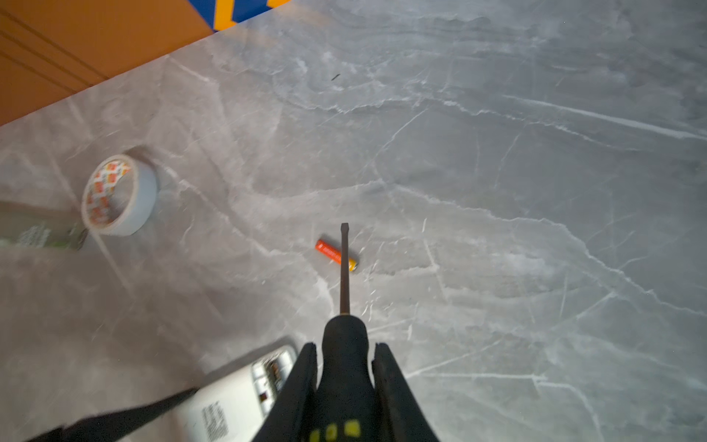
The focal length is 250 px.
* **nearer the camera, the surface at (125, 293) or the surface at (213, 359):** The surface at (213, 359).
* **range offset the surface at (327, 68) behind the surface at (593, 164):** 8.8 cm.
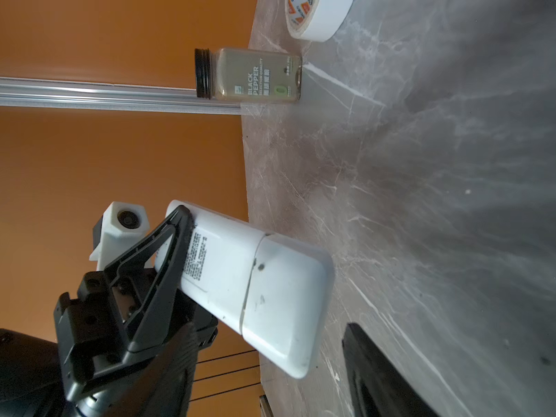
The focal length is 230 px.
* **nearer the camera, the surface at (438, 313) or the surface at (197, 94):** The surface at (438, 313).
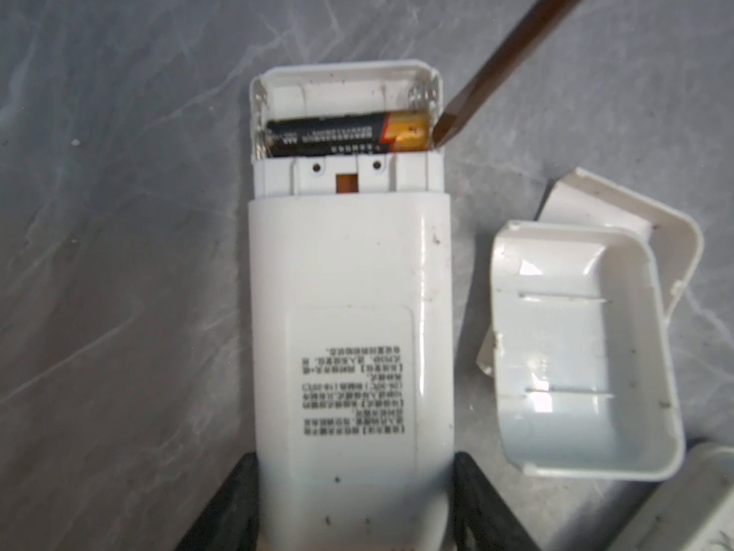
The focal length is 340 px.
* **nearer the camera, the surface at (57, 425) or the surface at (607, 458):** The surface at (607, 458).
